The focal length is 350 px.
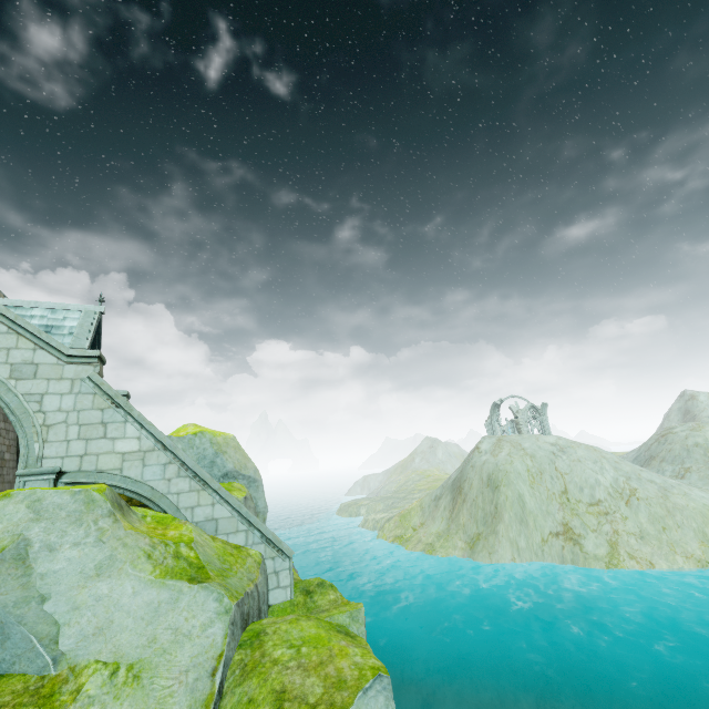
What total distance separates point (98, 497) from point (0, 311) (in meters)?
5.64

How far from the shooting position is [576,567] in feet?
75.2

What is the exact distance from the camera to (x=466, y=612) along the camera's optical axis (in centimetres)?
2273

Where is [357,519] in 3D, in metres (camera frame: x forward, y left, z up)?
(52.44, -0.41, -24.33)

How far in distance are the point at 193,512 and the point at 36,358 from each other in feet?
18.1

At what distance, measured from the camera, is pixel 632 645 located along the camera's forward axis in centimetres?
1770

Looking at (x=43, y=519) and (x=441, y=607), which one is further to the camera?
(x=441, y=607)

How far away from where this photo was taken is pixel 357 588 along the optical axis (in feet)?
96.5

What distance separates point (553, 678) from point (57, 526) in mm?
23407

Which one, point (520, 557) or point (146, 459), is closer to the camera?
point (146, 459)

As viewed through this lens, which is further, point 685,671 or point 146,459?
point 685,671

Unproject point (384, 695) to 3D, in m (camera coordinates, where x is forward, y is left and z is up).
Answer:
(5.72, -0.49, -5.50)

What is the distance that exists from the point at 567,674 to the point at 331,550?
30.0 metres

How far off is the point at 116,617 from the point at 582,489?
2942 centimetres

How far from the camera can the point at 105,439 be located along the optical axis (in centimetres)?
894

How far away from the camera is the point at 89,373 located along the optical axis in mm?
9203

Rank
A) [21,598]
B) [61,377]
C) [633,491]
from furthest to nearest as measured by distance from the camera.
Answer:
1. [633,491]
2. [61,377]
3. [21,598]

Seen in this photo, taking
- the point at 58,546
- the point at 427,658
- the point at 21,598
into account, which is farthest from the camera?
the point at 427,658

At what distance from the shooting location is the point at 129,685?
528 cm

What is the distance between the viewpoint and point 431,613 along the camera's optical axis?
23469 mm

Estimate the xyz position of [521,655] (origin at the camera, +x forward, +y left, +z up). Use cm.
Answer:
(1906, -897, -1617)

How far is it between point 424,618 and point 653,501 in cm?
1716

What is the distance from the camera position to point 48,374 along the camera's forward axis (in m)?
8.85
